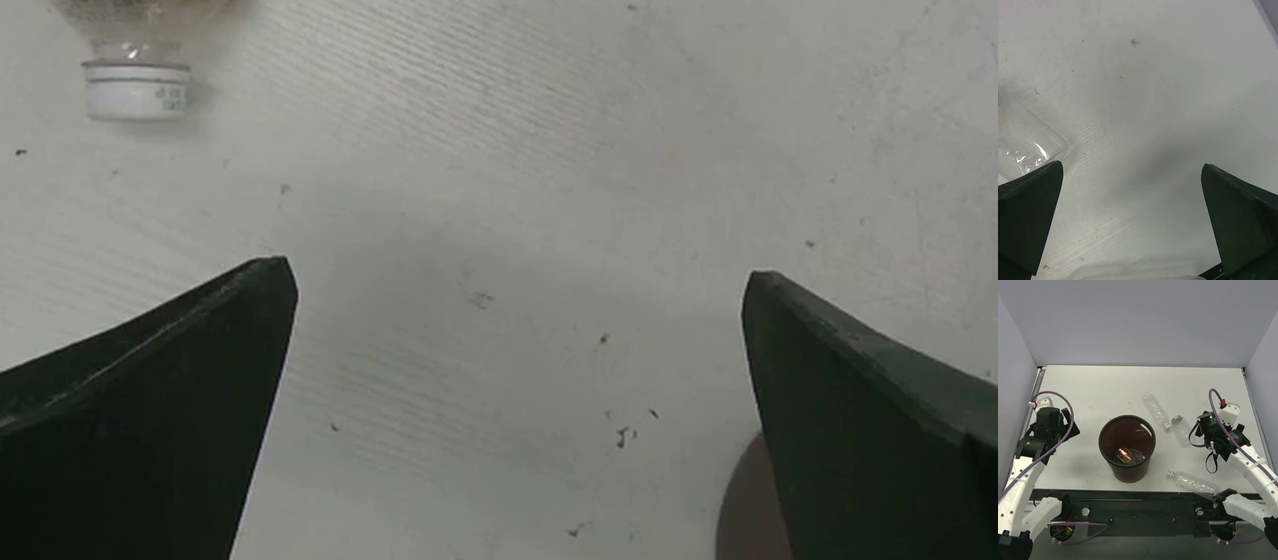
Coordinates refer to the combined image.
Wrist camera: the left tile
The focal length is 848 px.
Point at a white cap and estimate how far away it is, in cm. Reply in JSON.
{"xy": [138, 93], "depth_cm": 25.9}
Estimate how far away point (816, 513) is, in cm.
11.0
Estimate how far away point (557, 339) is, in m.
0.34
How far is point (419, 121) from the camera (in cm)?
32.3
